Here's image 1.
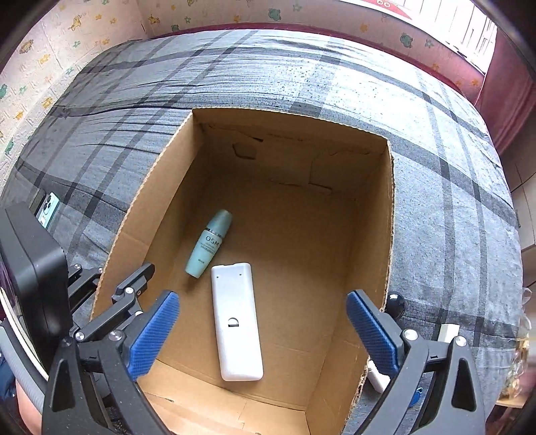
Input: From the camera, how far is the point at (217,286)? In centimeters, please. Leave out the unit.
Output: 22.1
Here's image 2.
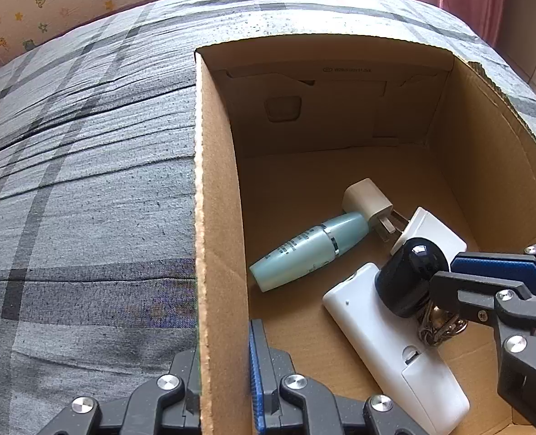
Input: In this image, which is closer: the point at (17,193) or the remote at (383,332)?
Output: remote at (383,332)
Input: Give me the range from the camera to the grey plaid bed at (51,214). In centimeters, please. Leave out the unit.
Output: 23.0
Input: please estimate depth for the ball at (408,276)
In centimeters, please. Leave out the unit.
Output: 14.4
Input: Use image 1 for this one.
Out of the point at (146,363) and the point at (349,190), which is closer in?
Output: point at (146,363)
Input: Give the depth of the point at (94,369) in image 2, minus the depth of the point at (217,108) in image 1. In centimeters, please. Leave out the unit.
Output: -4.0
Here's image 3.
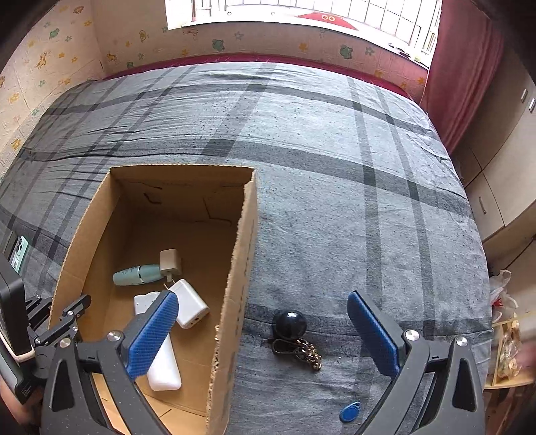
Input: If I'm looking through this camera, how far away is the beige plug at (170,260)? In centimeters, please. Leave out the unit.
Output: 25.2
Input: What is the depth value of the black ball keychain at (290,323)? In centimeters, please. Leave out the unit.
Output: 21.4
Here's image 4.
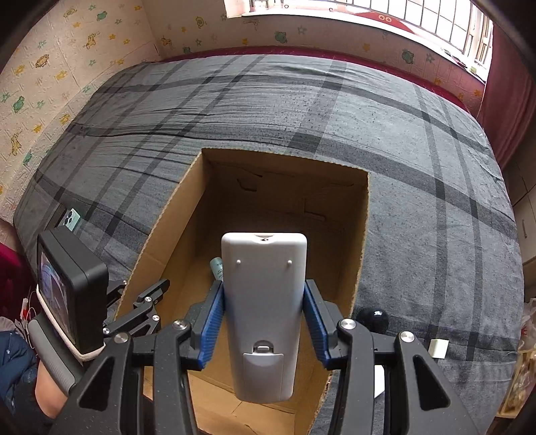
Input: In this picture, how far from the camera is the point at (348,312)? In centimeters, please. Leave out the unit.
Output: 14.9
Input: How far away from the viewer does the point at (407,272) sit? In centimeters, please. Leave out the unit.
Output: 25.7
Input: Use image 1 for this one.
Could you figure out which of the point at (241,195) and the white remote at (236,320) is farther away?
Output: point at (241,195)
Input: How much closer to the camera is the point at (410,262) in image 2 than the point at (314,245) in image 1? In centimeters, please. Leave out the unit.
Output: 10.4
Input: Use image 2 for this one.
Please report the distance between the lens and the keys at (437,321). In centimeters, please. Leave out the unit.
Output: 13.8
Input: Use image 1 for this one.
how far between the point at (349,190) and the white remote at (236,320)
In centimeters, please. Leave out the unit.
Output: 21.0
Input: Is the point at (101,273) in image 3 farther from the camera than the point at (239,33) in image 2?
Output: nope
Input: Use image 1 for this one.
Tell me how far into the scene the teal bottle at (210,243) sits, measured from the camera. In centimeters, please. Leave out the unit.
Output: 23.3
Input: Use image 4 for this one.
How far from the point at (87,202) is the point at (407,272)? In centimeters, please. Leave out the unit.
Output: 70.7
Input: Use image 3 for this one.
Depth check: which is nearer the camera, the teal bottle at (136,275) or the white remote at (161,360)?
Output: white remote
